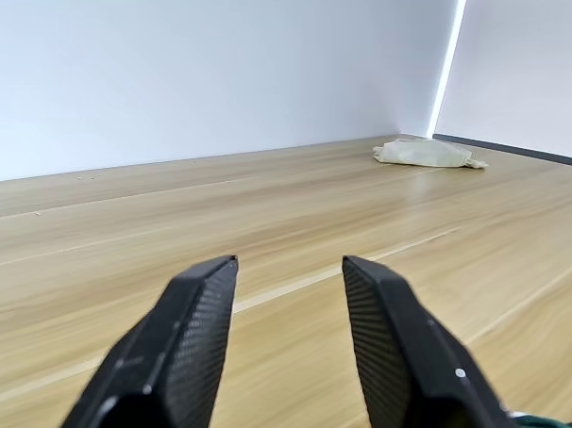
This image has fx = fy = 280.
Give me the range from the camera to the spot at [318, 261].
(A) 31.5cm
(B) 14.4cm
A
how far away is the spot at [80, 236] from the camera in this shot
(A) 3.5cm
(B) 7.6cm
(C) 16.5cm
(D) 35.9cm
D
I'd like the distance from the camera to the spot at [84, 255].
(A) 14.8cm
(B) 32.3cm
(C) 6.7cm
B
Which one is more distant from the lens: the spot at [486, 181] or the spot at [563, 288]?
(A) the spot at [486, 181]
(B) the spot at [563, 288]
A
Estimate the distance between the camera and the spot at [305, 196].
(A) 47.5cm
(B) 97.3cm
(C) 199.3cm
(D) 23.2cm
A
